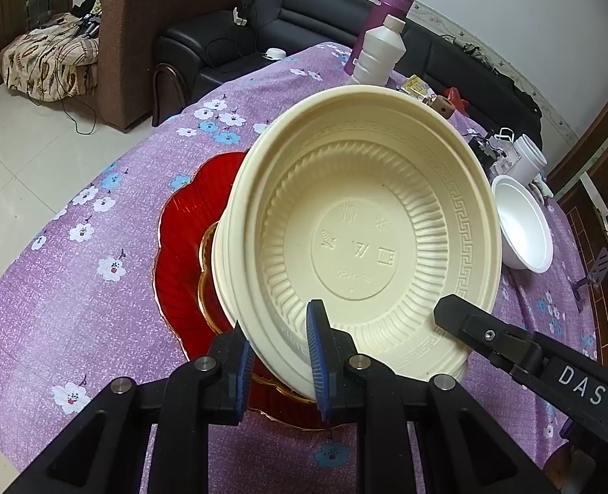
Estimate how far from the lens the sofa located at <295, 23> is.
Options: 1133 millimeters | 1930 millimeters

1133 millimeters

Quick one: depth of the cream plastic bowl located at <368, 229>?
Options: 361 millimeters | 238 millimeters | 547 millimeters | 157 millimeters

157 millimeters

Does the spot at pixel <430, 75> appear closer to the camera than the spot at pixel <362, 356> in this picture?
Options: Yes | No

No

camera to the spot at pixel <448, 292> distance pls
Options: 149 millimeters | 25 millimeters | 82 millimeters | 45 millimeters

149 millimeters

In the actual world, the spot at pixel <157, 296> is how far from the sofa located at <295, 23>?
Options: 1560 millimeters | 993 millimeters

1560 millimeters

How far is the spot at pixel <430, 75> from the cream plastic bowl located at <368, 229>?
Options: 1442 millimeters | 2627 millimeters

1442 millimeters

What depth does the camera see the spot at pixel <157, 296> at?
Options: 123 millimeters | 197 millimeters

123 millimeters

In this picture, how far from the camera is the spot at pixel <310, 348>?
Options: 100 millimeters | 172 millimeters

100 millimeters

